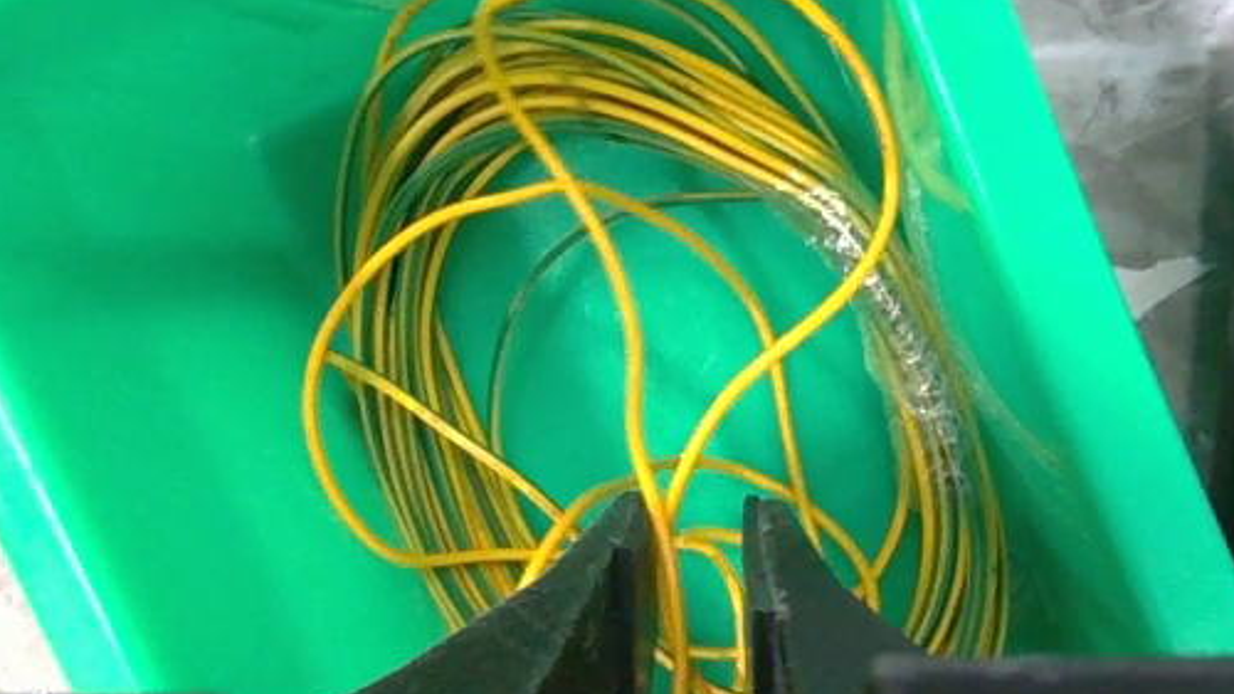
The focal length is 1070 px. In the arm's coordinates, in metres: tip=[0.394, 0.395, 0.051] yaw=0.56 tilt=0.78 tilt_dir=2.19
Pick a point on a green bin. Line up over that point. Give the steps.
Green bin: pixel (65, 67)
Spot straight below the gripper: (721, 477)
Error right in the image ≈ -0.072 m
Error up in the image ≈ 0.059 m
Image right, in the arm's axes = (cos(yaw), sin(yaw)) = (cos(0.56), sin(0.56)) = (0.847, 0.531)
Image up, in the arm's axes = (-sin(yaw), cos(yaw)) = (-0.531, 0.847)
Move = error right · image right + error up · image up = -0.072 · (0.847, 0.531) + 0.059 · (-0.531, 0.847) = (-0.092, 0.012) m
Goal = tip + move = (0.394, 0.395) + (-0.092, 0.012) = (0.302, 0.407) m
Distance to move = √((-0.092)² + 0.012²) = 0.093 m
Lined up before moving (within 0.02 m)? 0.093 ≥ 0.02, so no
